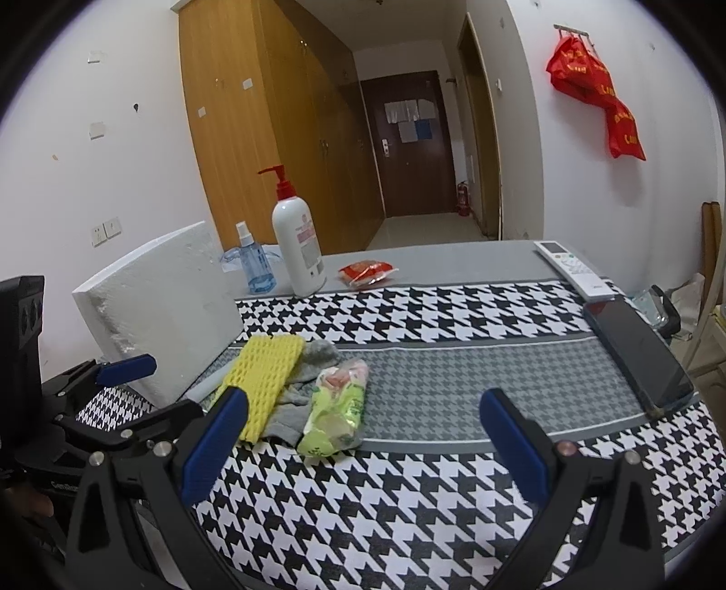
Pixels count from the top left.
> Out of the spot at (412,129) and the spot at (509,479), which is closer in? Reply in plain English.
The spot at (509,479).
> What depth does the camera see the spot at (395,186) at? In inches, please. Reply in plain English.
It's roughly 139.2 inches from the lens.
> Which sits closer to the camera, the spot at (404,541) or the spot at (570,371), in this frame? Reply in plain English.
The spot at (404,541), it seems.
> camera to the spot at (380,524) longer than camera to the spot at (527,489)?
Yes.
